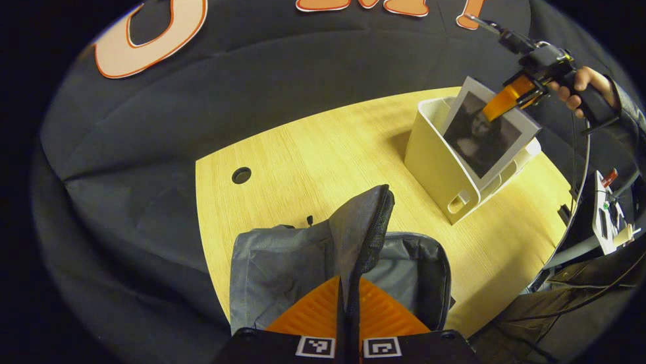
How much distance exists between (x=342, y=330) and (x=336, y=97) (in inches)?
27.01

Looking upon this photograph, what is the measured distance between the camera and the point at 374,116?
2.176 feet

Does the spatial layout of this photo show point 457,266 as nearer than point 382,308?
No

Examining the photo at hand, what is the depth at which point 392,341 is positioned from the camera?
5.4 cm

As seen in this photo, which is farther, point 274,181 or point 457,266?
point 274,181

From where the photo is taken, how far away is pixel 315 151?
23.03 inches

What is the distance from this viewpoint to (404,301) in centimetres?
29.3

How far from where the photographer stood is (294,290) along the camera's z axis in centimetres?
34.8

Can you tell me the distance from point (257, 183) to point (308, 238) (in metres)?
0.229

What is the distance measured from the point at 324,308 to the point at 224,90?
558mm

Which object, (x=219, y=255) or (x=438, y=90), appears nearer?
(x=219, y=255)

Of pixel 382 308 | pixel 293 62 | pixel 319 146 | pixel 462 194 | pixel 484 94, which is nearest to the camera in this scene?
pixel 382 308

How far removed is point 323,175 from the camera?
535 millimetres

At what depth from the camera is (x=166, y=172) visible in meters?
0.579

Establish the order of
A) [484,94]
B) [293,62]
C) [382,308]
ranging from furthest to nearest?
1. [293,62]
2. [484,94]
3. [382,308]

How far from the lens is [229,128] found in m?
0.574

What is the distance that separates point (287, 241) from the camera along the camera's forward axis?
1.343ft

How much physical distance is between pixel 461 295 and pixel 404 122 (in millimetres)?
596

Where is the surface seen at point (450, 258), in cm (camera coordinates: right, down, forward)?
(27.4, 18.7, 36.6)

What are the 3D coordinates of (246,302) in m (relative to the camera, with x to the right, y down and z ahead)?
(-0.159, 0.263, 0.333)

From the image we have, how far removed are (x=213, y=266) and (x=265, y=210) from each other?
0.203m

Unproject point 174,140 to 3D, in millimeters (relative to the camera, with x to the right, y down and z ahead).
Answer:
(-443, -147, 499)

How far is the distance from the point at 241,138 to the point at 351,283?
0.637 m
